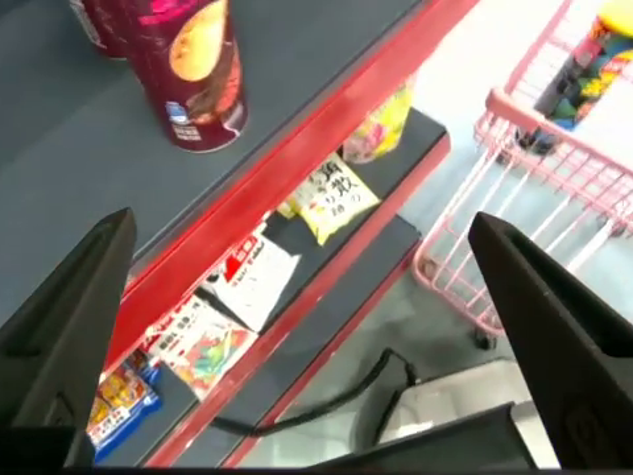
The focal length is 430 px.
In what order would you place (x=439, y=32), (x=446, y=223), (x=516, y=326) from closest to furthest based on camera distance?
(x=516, y=326), (x=439, y=32), (x=446, y=223)

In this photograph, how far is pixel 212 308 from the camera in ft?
2.118

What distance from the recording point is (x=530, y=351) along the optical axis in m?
0.101

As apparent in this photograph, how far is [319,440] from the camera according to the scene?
3.460 feet

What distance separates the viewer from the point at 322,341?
107.0 cm

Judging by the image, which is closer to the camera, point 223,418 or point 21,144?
point 21,144

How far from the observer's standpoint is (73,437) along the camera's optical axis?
0.060 metres

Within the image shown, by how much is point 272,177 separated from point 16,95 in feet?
0.756

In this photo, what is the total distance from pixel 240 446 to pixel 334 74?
2.954 feet

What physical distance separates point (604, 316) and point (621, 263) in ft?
4.639

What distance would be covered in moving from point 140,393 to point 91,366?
0.581 metres

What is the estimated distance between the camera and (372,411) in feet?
3.571

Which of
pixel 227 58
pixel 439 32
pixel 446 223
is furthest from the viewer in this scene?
pixel 446 223

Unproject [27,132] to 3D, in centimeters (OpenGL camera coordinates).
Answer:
(-22.8, 8.3, -31.9)

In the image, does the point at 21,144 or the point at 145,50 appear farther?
the point at 21,144

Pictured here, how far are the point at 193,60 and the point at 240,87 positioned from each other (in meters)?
0.054

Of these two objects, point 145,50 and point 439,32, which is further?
point 439,32

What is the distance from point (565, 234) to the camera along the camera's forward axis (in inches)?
48.74

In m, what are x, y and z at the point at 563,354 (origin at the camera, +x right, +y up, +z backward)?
(0.048, -0.023, -0.089)

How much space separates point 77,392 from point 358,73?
307 mm

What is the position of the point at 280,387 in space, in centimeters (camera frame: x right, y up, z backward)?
(-8.7, -35.9, -102.4)

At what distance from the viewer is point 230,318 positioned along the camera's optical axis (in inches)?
25.70

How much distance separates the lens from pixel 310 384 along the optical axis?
108.9 cm
